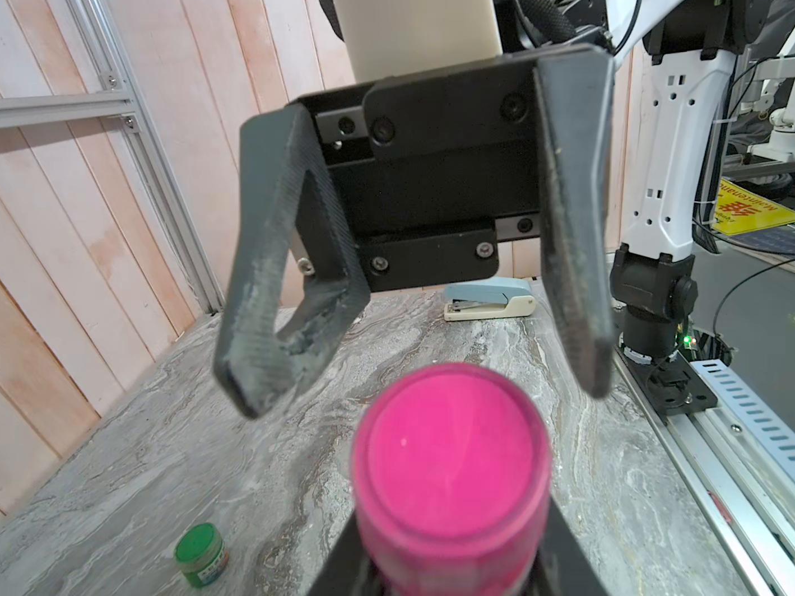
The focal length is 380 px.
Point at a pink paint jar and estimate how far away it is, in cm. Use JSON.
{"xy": [452, 471], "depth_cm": 6.0}
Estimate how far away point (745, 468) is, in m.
0.356
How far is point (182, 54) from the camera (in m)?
0.597
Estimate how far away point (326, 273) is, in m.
0.129
